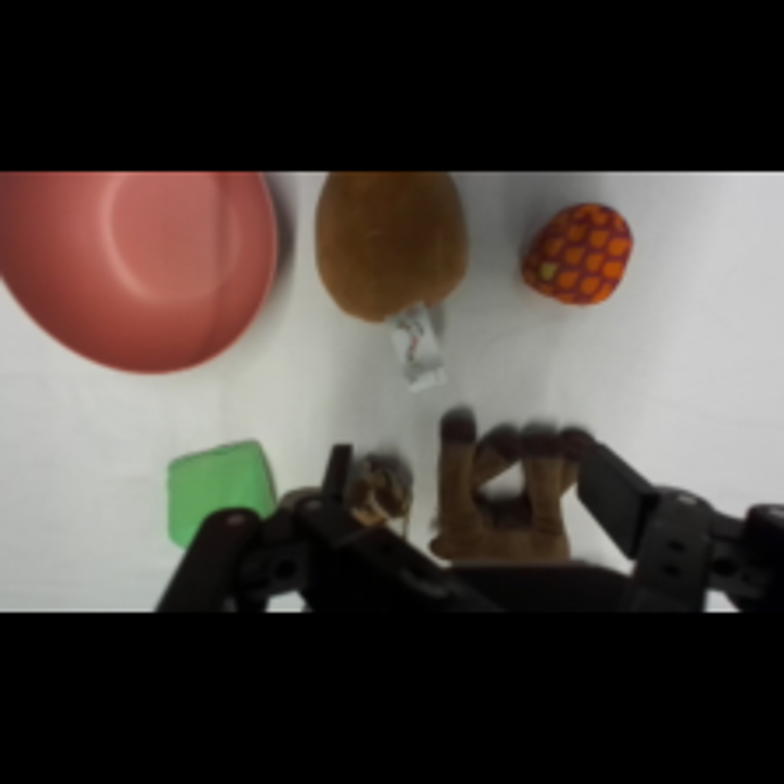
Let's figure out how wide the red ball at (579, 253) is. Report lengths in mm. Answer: 57 millimeters
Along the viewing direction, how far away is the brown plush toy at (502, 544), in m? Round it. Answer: 0.34 meters
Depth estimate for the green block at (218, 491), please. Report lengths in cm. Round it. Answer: 35 centimeters
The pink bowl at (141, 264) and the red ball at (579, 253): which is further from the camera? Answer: the pink bowl
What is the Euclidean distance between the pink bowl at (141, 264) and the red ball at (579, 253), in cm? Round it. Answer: 31 centimeters
